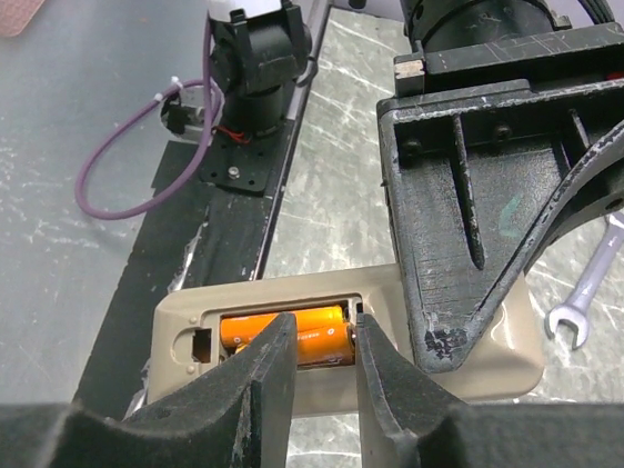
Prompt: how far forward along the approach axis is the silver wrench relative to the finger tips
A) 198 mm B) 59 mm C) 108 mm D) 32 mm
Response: A)

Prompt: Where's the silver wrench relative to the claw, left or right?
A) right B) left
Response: A)

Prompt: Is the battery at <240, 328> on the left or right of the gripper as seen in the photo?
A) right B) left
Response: B)

